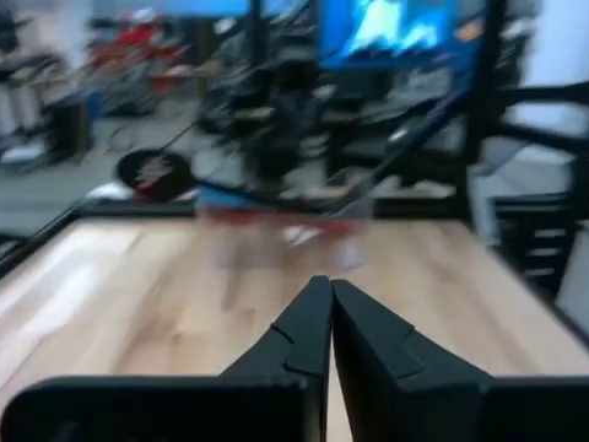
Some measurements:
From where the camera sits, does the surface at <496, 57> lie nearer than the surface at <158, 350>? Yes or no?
No

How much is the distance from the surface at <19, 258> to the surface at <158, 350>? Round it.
33 cm

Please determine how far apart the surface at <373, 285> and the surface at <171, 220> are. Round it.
41 cm

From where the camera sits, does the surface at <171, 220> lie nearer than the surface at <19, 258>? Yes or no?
No

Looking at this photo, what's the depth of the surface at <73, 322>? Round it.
48 cm

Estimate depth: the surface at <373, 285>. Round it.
54 cm

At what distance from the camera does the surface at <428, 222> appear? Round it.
74 cm

